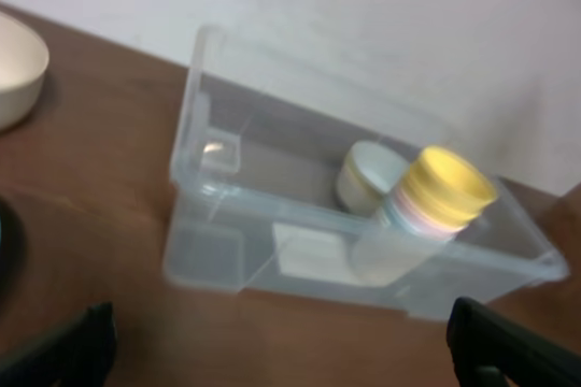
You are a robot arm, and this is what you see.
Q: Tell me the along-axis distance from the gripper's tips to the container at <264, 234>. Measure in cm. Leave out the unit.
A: 14.9
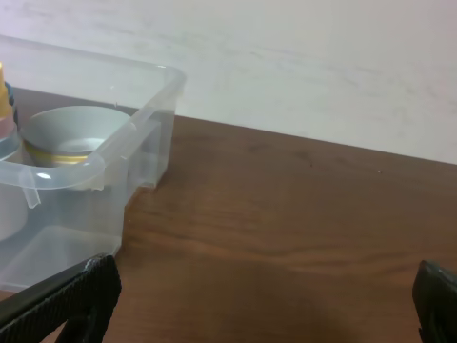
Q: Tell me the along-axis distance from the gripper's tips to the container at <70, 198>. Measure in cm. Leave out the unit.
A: 9.8
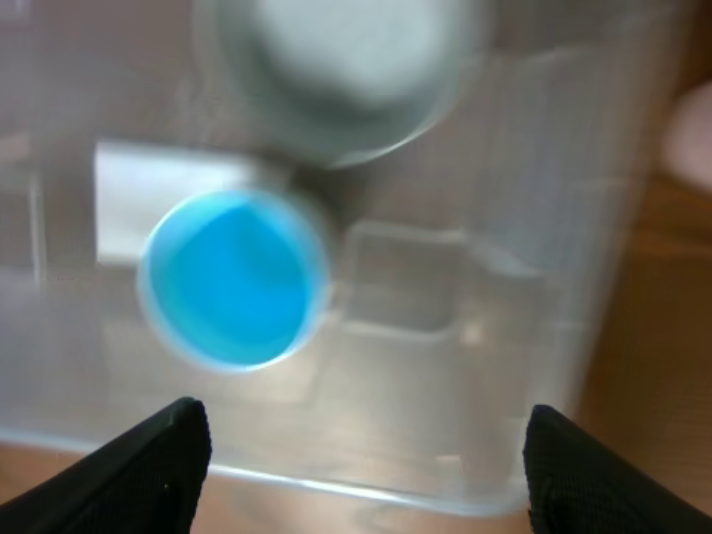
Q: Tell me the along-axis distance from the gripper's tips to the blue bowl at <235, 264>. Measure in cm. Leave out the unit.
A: 13.7
